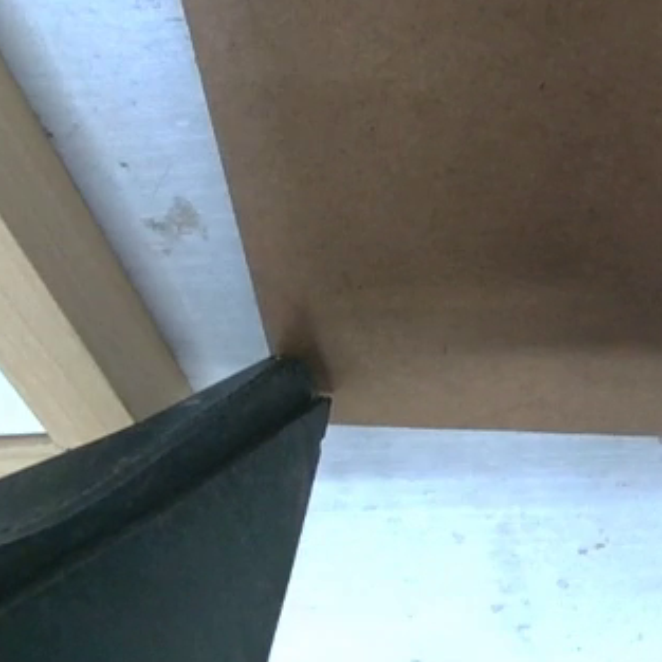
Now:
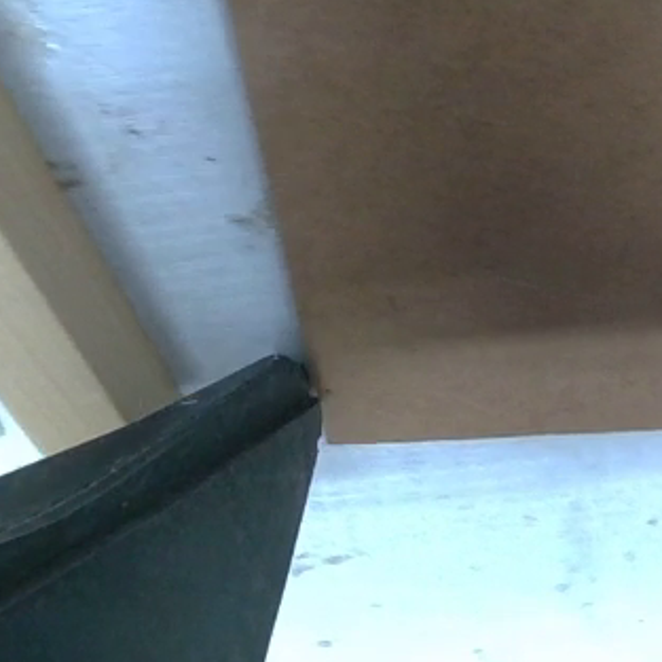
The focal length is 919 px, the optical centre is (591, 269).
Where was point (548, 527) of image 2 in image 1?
[478, 547]
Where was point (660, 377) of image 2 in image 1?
[579, 408]
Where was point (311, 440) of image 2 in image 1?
on the gripper
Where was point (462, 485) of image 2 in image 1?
[388, 498]
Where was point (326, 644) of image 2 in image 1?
hidden
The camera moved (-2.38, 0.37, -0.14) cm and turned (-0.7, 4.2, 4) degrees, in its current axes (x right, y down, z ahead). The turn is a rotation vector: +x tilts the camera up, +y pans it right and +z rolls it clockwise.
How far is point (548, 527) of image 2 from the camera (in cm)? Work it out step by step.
Match in image 1: (478, 547)
Lens distortion: small
Without the rotation = (478, 547) rotated by (0.7, -4.2, -4) degrees = (429, 547)
Shift in x = 429 − 548 = -119 px
Pixels from centre = 429 − 591 = -162 px
Depth = (focal length × move right − pixels from centre × move ahead) / shift = (919 × (-2.38) − (-162) × (-0.14)) / (-119) = (-2187.22 − 22.68) / (-119) = -2209.9 / (-119) = 18.6 cm
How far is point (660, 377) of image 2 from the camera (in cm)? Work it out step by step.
Match in image 1: (579, 408)
Lens distortion: small
Without the rotation = (579, 408) rotated by (0.7, -4.2, -4) degrees = (521, 400)
Shift in x = 521 − 660 = -139 px
Pixels from centre = 521 − 591 = -70 px
Depth = (focal length × move right − pixels from centre × move ahead) / shift = (919 × (-2.38) − (-70) × (-0.14)) / (-139) = (-2187.22 − 9.8) / (-139) = -2197.02 / (-139) = 15.8 cm
